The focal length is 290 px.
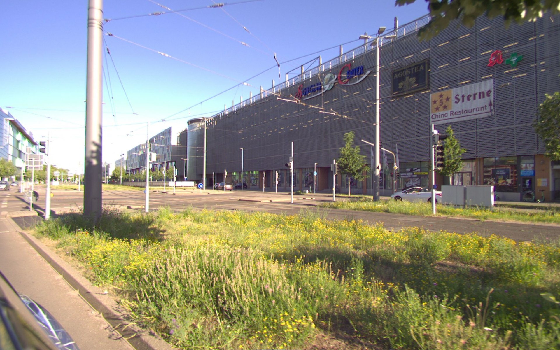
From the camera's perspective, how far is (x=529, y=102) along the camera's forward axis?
96.1 feet

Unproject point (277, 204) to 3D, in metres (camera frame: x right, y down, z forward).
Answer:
(0.16, 2.22, 22.25)

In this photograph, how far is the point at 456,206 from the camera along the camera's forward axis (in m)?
16.2

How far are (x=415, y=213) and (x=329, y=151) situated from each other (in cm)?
3802

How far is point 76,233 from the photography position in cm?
768

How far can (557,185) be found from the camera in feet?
95.1

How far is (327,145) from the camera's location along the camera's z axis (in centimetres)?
5336

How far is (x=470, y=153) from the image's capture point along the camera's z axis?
3355 centimetres

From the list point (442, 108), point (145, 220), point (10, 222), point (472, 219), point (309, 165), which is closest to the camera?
point (145, 220)

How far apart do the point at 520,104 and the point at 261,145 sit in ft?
165

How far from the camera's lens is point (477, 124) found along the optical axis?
109ft

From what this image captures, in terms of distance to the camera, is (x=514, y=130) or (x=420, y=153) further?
(x=420, y=153)

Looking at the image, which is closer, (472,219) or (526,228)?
(526,228)

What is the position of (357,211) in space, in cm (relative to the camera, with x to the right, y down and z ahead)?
(470, 207, 1683)

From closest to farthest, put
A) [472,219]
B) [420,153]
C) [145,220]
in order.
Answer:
[145,220] < [472,219] < [420,153]

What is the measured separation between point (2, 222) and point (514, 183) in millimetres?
40695

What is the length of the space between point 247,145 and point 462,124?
172ft

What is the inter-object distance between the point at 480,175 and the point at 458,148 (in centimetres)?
815

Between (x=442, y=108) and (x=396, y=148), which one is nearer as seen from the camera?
(x=442, y=108)

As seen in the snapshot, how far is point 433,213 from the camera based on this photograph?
46.5 feet

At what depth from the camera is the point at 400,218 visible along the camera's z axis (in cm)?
1388

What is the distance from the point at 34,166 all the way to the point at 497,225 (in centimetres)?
5278

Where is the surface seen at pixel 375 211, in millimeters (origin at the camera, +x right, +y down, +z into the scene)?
(5519, 2017, 16067)
